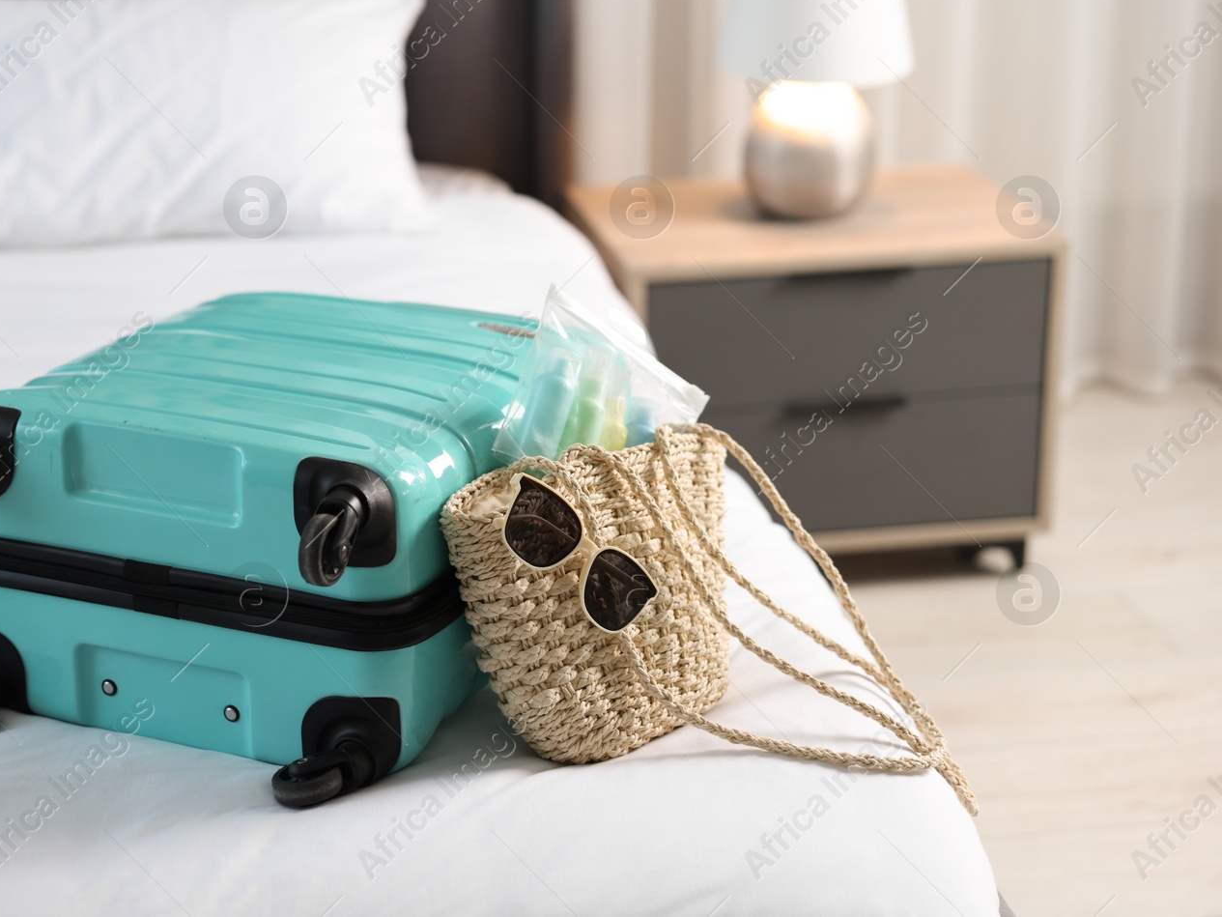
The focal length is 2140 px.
ok so the straw woven bag at [667, 633] and the table lamp at [814, 53], which one is further away from the camera in this shot
The table lamp.
How far does the white pillow at [145, 110] sit from the clear plastic zip bag at [590, 387]?
4 feet.
